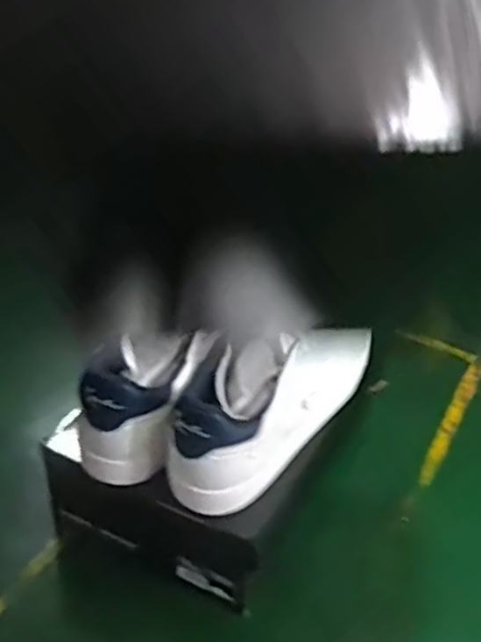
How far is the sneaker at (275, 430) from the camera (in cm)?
64.2
